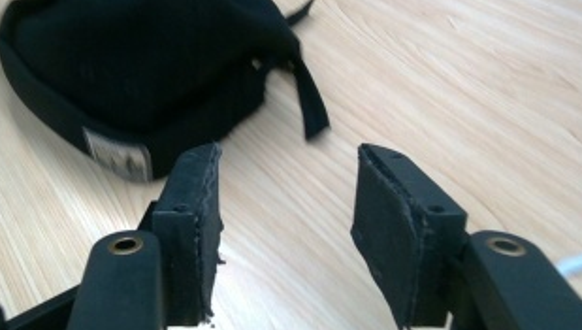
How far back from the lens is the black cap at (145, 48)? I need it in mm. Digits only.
197
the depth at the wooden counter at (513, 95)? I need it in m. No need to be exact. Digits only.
0.29
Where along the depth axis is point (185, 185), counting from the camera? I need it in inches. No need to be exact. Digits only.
3
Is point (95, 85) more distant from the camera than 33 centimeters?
no
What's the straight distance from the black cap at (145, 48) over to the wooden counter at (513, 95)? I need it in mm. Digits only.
245
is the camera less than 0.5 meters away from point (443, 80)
yes
